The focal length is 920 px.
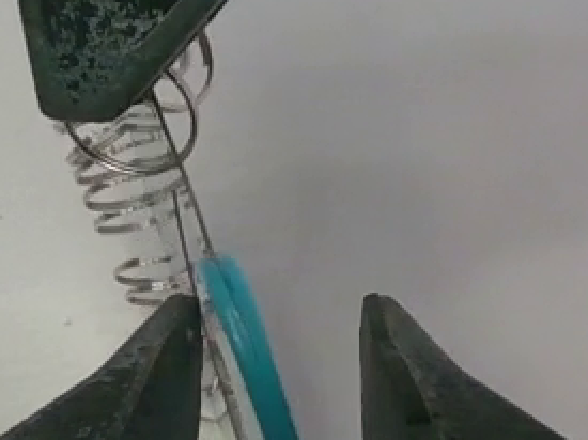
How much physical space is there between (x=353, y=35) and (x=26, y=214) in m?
0.150

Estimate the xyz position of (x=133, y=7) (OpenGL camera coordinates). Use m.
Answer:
(-0.022, 0.029, -0.125)

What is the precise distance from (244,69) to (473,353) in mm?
130

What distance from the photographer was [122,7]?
0.125m

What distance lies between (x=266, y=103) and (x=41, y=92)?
197mm

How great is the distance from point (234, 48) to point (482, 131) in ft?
0.350

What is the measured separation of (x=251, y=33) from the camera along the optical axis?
13.28 inches

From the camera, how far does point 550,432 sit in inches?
3.60

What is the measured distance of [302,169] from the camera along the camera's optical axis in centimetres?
32.4

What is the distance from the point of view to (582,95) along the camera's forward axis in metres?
0.401

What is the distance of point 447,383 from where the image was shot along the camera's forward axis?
104 mm

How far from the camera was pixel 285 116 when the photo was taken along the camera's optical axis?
330mm

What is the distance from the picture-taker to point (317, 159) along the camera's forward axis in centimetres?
32.9

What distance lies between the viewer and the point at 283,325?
0.978 feet

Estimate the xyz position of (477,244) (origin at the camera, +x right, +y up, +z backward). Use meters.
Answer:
(0.069, -0.009, -0.345)

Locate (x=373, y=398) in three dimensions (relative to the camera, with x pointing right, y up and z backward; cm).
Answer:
(1.1, -2.5, -12.9)
